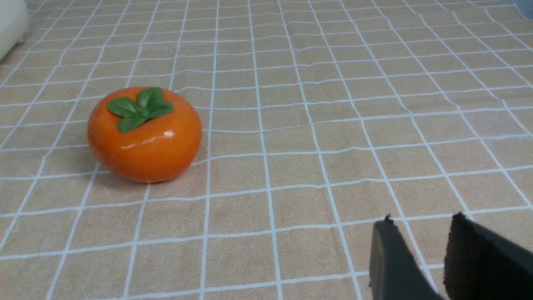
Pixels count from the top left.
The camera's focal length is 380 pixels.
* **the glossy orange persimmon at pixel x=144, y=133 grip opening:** 8.4 centimeters.
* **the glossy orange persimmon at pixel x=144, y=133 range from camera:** 27.7 centimeters.
